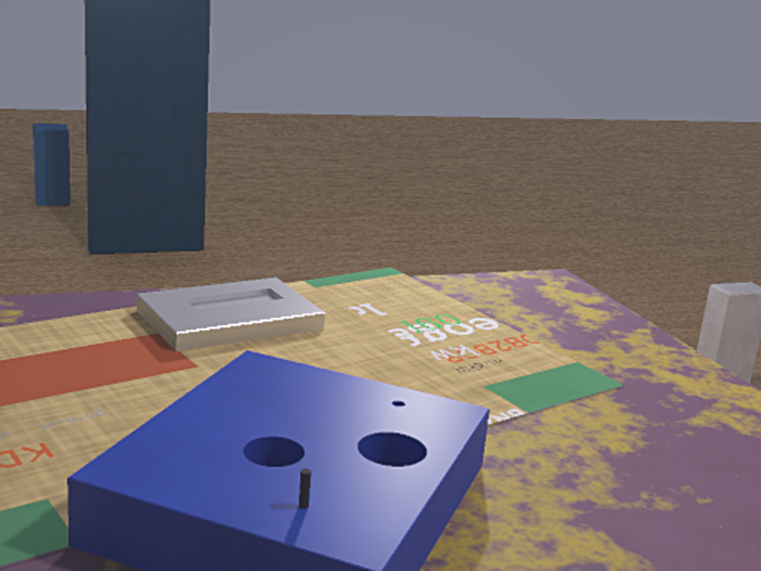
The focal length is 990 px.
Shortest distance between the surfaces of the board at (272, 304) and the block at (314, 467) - 7.9 centimeters
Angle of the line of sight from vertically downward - 71°
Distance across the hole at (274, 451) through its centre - 2.7 centimeters
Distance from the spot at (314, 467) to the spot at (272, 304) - 24.6 centimeters
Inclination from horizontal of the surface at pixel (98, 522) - 90°
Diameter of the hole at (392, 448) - 3.1 centimeters
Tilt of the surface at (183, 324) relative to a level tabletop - 2°
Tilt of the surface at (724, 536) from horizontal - 0°
